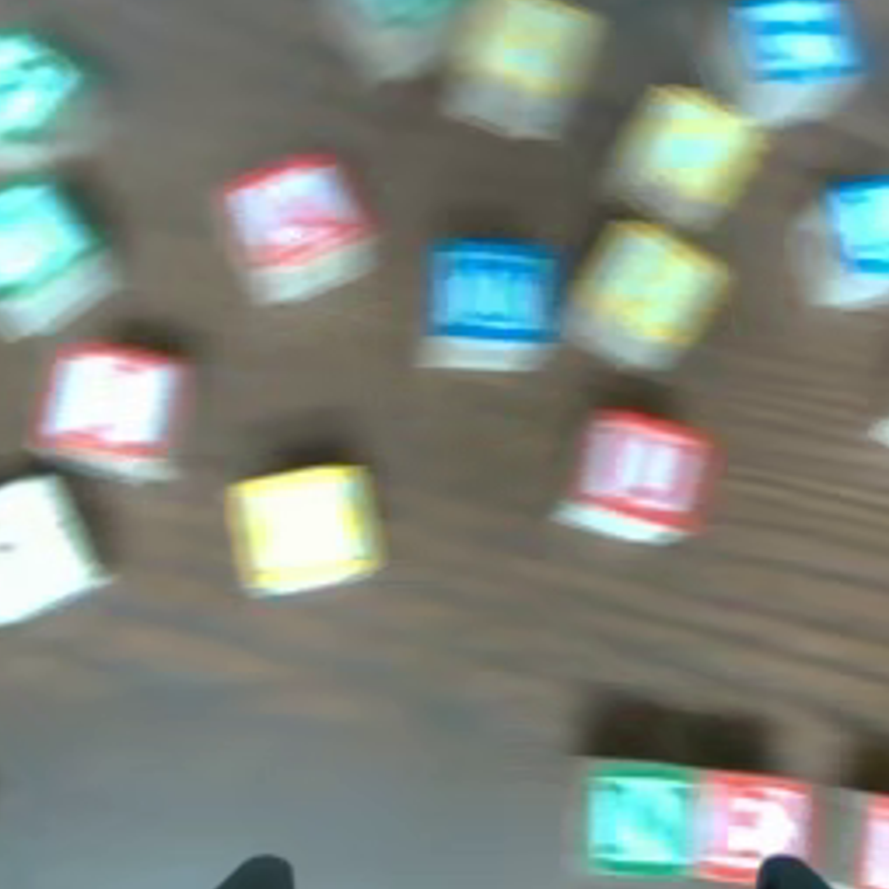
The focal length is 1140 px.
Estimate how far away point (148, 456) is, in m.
0.311
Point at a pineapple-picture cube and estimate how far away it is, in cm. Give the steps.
Position in the image: (649, 288)
Endpoints: (612, 363), (675, 238)
Apparent size = sqrt((675 - 612)^2 + (363 - 238)^2) = 140 px
Physical size: about 4.3 cm
Distance from the camera = focal length * physical size / apparent size = 1140 * 4.3 / 140 = 35.0 cm
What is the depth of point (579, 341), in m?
0.366
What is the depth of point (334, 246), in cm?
32.8
